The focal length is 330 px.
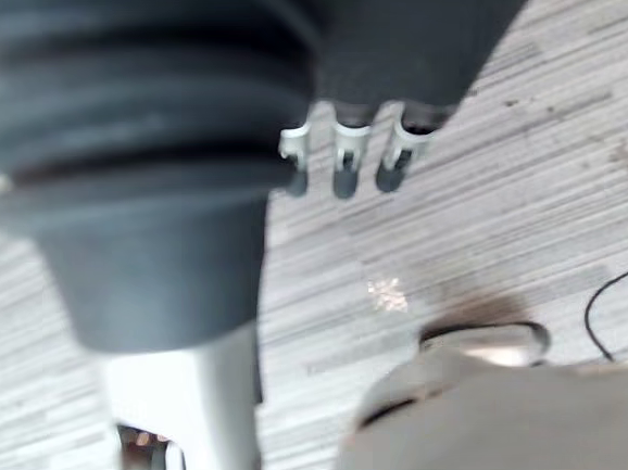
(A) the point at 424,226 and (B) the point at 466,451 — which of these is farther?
(A) the point at 424,226

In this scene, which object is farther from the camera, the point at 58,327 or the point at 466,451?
the point at 58,327

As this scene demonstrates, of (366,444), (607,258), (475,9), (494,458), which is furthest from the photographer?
(607,258)

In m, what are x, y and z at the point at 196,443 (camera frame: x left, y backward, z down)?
(0.028, -0.074, 0.049)

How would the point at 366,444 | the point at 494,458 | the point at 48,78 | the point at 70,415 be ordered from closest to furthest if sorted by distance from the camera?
the point at 48,78
the point at 494,458
the point at 366,444
the point at 70,415

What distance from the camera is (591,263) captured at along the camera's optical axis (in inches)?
21.49

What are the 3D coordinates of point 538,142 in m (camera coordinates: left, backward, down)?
(-0.410, -0.616, -0.168)

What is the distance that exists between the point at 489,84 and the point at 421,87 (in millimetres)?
724

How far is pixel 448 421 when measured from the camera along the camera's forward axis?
0.186m

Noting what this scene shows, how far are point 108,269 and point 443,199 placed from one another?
0.654 meters

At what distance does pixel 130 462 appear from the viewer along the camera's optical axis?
7.7 cm

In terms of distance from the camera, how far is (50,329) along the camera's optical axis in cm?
78.5

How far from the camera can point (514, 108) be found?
63.6 centimetres

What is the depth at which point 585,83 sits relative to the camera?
614mm

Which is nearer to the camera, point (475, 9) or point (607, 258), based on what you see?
point (475, 9)

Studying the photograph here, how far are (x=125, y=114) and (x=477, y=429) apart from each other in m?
0.210

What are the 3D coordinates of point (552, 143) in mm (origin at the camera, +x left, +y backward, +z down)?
(-430, -608, -164)

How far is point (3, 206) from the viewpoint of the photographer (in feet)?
0.159

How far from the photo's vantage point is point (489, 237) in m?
0.595

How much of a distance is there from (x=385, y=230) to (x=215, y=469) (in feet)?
1.969

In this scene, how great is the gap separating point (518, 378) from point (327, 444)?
17.48 inches

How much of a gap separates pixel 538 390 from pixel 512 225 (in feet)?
1.544

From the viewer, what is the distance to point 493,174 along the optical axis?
62.8 centimetres
